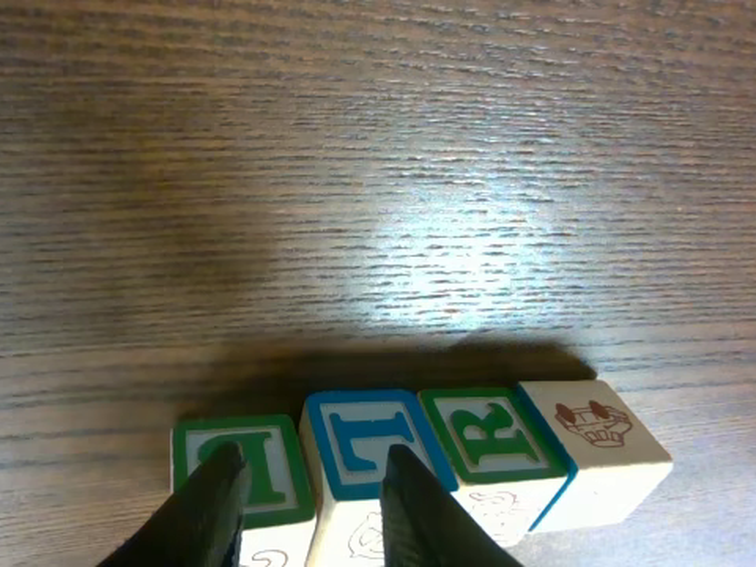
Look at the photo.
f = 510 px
Which is closer to the hand's fingertips, the cube at (610,449) or the block at (509,466)?
Answer:
The block.
